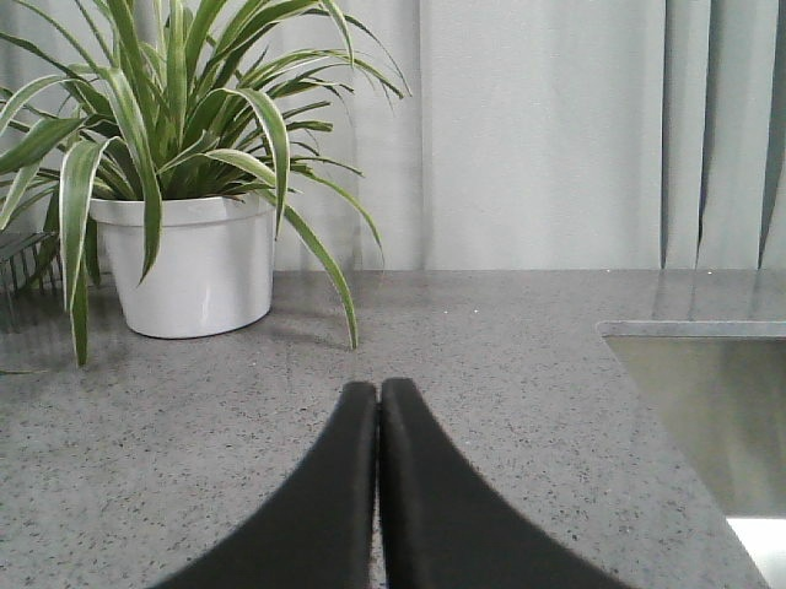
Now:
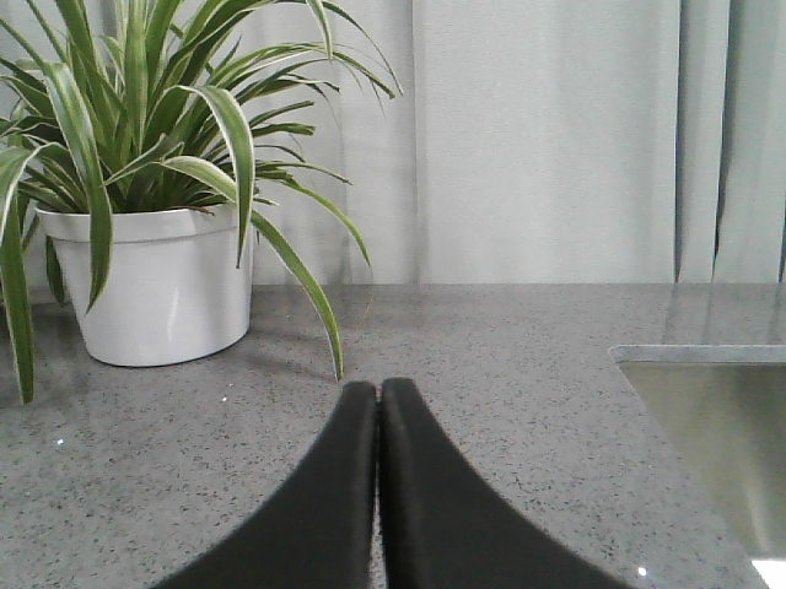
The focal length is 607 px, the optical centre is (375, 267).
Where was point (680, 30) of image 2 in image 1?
[665, 36]
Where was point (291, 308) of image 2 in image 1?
[307, 291]
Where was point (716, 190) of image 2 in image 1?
[699, 184]
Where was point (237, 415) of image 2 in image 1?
[266, 376]
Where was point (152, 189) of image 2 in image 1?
[189, 179]
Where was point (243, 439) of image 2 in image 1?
[273, 395]
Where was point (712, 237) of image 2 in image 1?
[696, 227]
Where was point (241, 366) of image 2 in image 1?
[266, 337]
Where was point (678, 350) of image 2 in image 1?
[658, 325]
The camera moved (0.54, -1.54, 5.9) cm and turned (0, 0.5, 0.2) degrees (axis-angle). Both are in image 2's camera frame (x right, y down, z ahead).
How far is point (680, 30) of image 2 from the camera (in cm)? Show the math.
Match in image 1: (665, 36)
Lens distortion: small
Without the rotation = (665, 36) rotated by (0, -0.5, -0.2) degrees = (658, 36)
Parallax in x = 658 - 680 = -22 px
Pixels from centre = 658 - 375 = 283 px
Depth = (focal length * move right - pixels from centre * move ahead) / parallax = (607 * 0.54 - 283 * 5.9) / (-22) = (327.78 - 1669.7) / (-22) = -1341.92 / (-22) = 61.0 cm
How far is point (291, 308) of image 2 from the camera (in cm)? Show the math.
Match in image 1: (307, 291)
Lens distortion: small
Without the rotation = (307, 291) rotated by (0, -0.5, -0.2) degrees = (302, 291)
Parallax in y = 291 - 308 = -17 px
Pixels from centre = 291 - 267 = 24 px
Depth = (focal length * move down - pixels from centre * move ahead) / parallax = (607 * (-1.54) - 24 * 5.9) / (-17) = (-934.78 - 141.6) / (-17) = -1076.38 / (-17) = 63.3 cm
